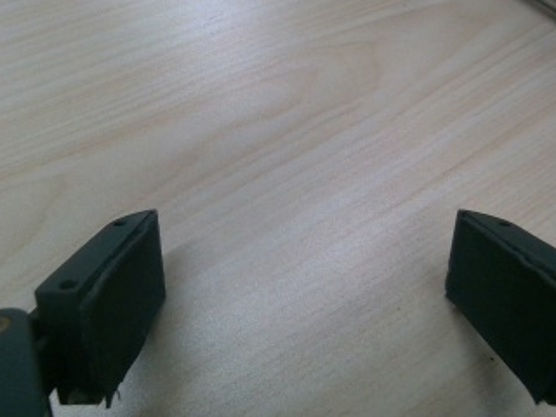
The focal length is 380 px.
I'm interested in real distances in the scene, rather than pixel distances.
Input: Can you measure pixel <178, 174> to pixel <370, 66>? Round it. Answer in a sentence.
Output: The distance from pixel <178, 174> to pixel <370, 66> is 9 cm.
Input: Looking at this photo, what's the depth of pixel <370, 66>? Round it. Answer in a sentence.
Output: From the look of it, pixel <370, 66> is 15 cm from the camera.
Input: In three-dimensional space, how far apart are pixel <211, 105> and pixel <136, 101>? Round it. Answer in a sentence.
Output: The real-world distance between pixel <211, 105> and pixel <136, 101> is approximately 3 cm.
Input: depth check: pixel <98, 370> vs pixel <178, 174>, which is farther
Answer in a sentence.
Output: Looking at pixel <98, 370> and pixel <178, 174>, the one further back is pixel <178, 174>.
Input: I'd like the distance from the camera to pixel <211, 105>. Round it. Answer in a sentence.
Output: Relative to the camera, pixel <211, 105> sits at a depth of 14 cm.
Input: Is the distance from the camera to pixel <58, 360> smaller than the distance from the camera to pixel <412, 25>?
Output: yes
